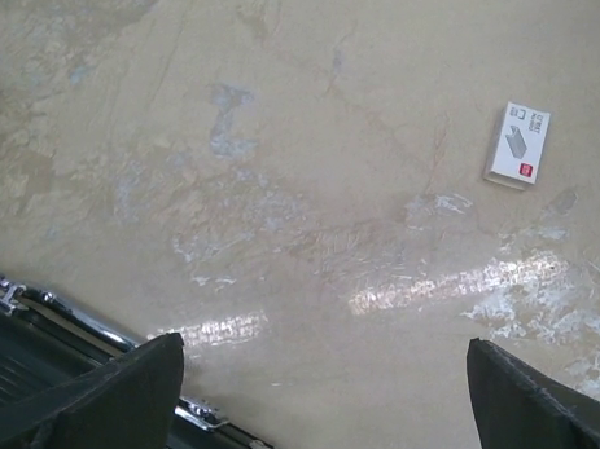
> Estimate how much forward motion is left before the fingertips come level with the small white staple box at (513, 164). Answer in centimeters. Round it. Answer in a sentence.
Moving straight along its axis, the tool tip reaches the level of the small white staple box at (513, 164) after 19 cm.
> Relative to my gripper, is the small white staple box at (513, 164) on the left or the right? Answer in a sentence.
From the hand's current position, the small white staple box at (513, 164) is to the right.
